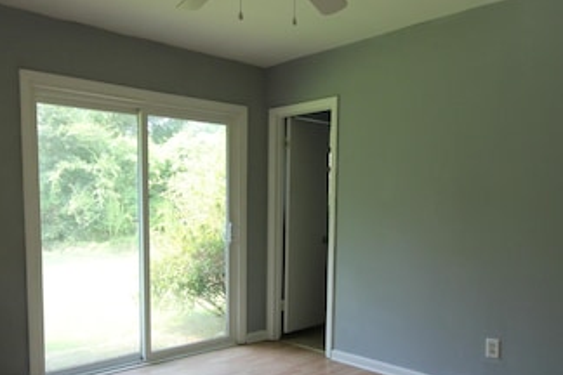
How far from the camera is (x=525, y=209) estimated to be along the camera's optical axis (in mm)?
3164

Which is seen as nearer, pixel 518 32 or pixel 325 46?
pixel 518 32

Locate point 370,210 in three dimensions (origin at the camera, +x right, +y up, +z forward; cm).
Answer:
(65, -20, 384)

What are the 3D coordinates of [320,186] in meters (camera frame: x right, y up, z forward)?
(0.36, -0.02, 5.10)

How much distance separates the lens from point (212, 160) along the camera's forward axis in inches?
168

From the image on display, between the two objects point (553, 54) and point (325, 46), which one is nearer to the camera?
point (553, 54)

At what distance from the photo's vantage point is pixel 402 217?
368 cm

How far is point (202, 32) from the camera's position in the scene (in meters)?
3.65

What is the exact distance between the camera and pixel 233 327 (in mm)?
4334

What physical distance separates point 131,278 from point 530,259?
2.68 meters

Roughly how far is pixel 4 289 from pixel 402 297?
2745 mm

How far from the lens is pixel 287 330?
4726mm

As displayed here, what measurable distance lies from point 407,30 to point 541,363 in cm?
232

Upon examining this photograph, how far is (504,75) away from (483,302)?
1.40m

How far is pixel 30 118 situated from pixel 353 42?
7.91 ft

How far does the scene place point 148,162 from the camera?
373 centimetres

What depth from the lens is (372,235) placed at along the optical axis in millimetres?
3823

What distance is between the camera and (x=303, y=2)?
319 cm

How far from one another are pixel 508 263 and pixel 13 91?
3.26 metres

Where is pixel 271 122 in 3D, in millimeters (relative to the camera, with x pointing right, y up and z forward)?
(-118, 566, 4624)

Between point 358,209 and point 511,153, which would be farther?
point 358,209
